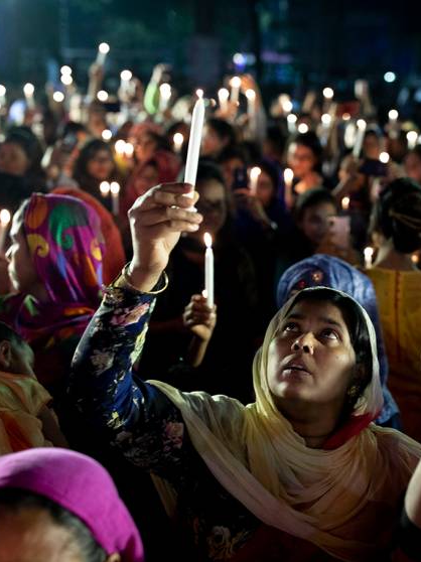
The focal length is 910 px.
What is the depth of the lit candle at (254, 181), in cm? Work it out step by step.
Endpoints: (256, 166), (250, 194)
Physical size ≈ 18.5 cm
Size in pixels = √((256 - 250)² + (194 - 166)²) = 29 px
Distance from the camera = focal length × physical size / size in pixels = 910 × 18.5 / 29 = 580.5 cm
